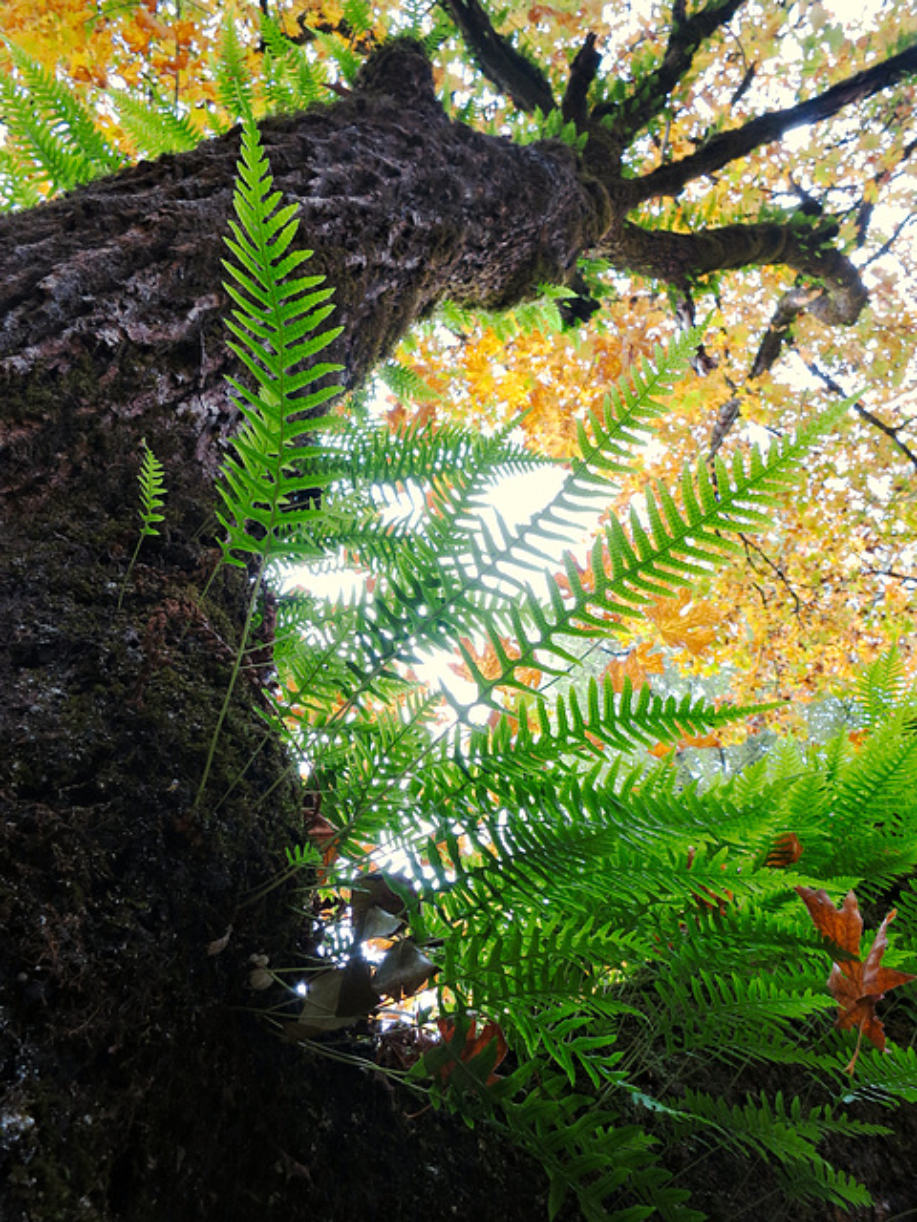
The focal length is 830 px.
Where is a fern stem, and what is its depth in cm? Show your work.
Location: (232, 682)
Edge pixels: (193, 810), (264, 558)
Size in the image = sqrt((264 - 193)^2 + (810 - 558)^2) = 262 px
True size ≈ 11.8 cm
Depth = focal length * true size / size in the image = 830 * 11.8 / 262 = 37.4 cm
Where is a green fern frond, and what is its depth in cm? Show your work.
Location: (276, 375)
Edge pixels: (249, 123), (276, 558)
Size in the image = sqrt((276 - 249)^2 + (558 - 123)^2) = 436 px
True size ≈ 18.8 cm
Depth = focal length * true size / size in the image = 830 * 18.8 / 436 = 35.8 cm
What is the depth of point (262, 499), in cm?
36.9
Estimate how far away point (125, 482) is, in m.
0.520
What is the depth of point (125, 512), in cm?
51.2
